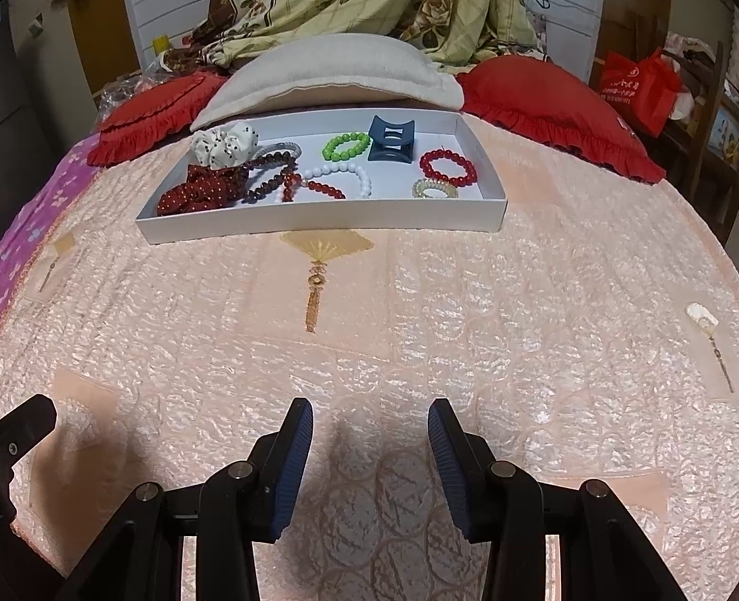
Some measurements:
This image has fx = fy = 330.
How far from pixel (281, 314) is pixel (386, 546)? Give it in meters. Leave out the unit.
0.157

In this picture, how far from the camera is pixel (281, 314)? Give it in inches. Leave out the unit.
8.4

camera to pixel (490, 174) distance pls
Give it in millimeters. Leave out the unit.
276

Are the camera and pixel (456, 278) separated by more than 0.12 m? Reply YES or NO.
YES

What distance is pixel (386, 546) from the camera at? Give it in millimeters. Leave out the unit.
125

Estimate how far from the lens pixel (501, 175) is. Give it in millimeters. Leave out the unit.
318

